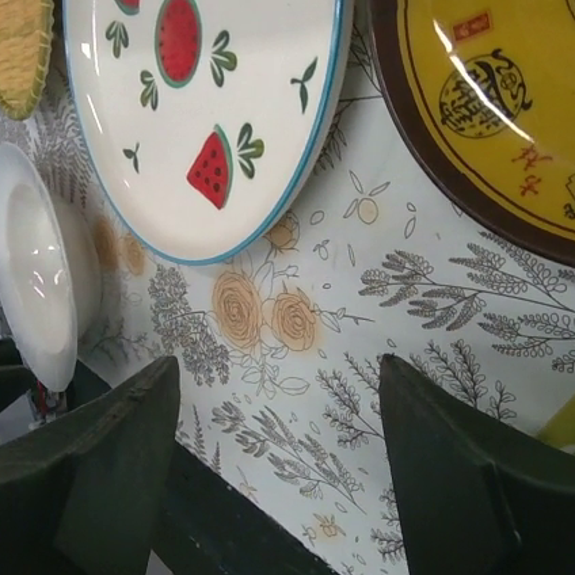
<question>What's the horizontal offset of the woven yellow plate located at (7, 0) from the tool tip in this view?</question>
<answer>0.204 m to the left</answer>
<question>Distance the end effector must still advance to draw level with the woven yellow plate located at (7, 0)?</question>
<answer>0.335 m</answer>
